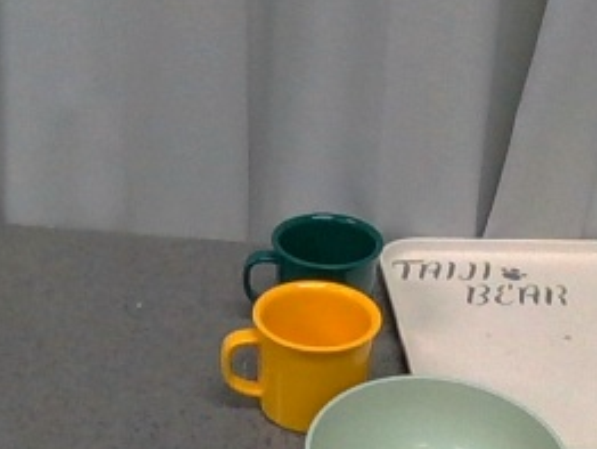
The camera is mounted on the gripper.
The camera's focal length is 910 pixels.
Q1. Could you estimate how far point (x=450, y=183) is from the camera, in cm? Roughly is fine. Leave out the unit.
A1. 74

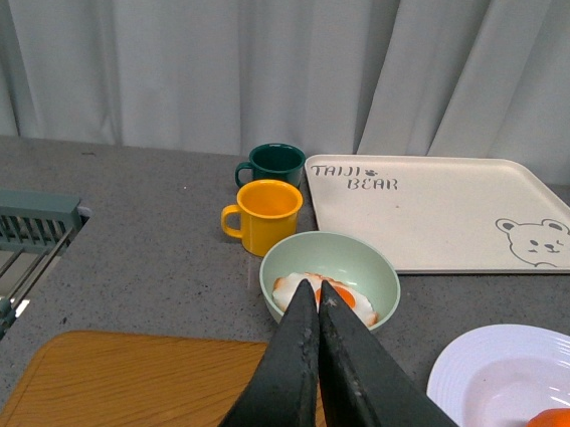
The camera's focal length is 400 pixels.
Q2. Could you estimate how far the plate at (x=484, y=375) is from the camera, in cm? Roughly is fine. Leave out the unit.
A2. 35

